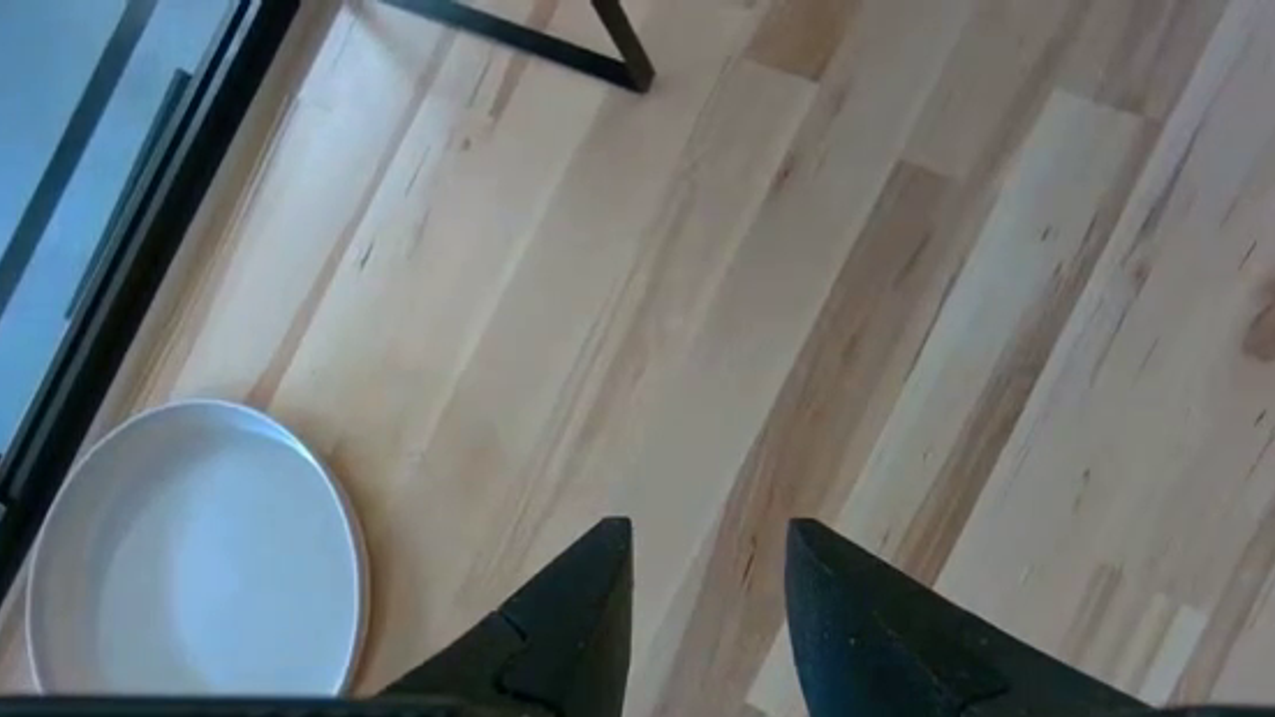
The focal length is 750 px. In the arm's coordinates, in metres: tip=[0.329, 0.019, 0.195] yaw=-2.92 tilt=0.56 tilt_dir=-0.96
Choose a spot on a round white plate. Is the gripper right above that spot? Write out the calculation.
Round white plate: at (200, 565)
Where the gripper would land: (796, 551)
Gap right in the image ≈ -0.289 m
Gap up in the image ≈ -0.007 m
Image right, in the arm's axes = (cos(yaw), sin(yaw)) = (cos(-2.92), sin(-2.92)) = (-0.976, -0.220)
Image up, in the arm's axes = (-sin(yaw), cos(yaw)) = (0.220, -0.976)
Move = gap right · image right + gap up · image up = -0.289 · (-0.976, -0.220) + (-0.007) · (0.220, -0.976) = (0.281, 0.070) m
New position = tip + move = (0.329, 0.019) + (0.281, 0.070) = (0.610, 0.089) m
Distance to move = √(0.281² + 0.070²) = 0.290 m
Lined up (within 0.02 m)? 0.290 ≥ 0.02, so no
